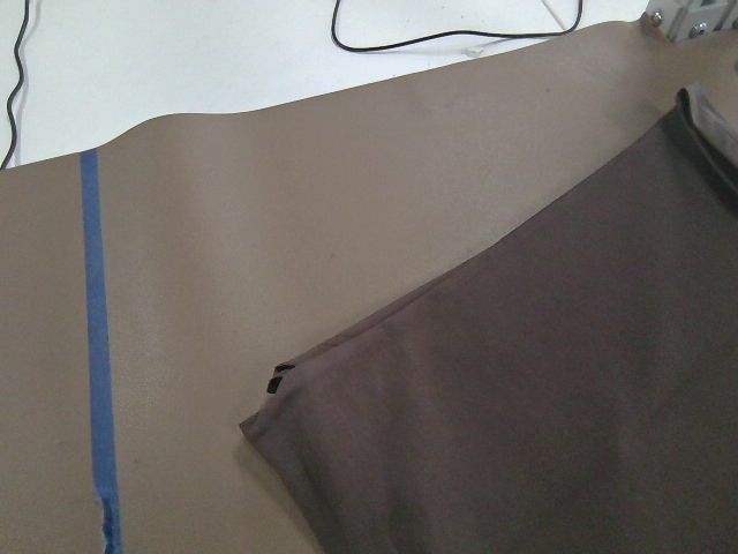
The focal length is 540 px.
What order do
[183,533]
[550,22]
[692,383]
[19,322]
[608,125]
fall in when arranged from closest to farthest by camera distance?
[183,533], [692,383], [19,322], [608,125], [550,22]

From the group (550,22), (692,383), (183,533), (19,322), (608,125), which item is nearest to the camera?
(183,533)

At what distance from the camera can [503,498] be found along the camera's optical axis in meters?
0.221

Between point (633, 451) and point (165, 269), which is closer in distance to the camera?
point (633, 451)

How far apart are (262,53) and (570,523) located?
18.82 inches

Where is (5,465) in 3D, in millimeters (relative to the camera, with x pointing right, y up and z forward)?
(-160, -81, 233)

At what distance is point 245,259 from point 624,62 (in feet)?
0.885

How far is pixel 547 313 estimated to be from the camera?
0.260 metres

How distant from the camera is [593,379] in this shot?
244 mm

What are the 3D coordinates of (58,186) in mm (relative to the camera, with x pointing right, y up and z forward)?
(-180, 54, 309)

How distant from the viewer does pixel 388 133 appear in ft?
1.053

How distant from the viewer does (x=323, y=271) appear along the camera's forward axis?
0.276 meters

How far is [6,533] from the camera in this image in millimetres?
220

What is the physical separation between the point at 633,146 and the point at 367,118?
0.157 m

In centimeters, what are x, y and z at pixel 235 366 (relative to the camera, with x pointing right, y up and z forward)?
(-6.3, -4.1, 25.2)

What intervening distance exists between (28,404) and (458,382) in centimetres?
19.8

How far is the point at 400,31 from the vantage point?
0.531m

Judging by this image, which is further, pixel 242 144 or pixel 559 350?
pixel 242 144

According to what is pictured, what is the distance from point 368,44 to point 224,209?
30.7 cm

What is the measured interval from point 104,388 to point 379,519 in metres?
0.140

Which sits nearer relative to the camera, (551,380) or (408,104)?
(551,380)

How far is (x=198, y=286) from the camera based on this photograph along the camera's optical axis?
27.4 cm

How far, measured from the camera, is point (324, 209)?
0.295 meters
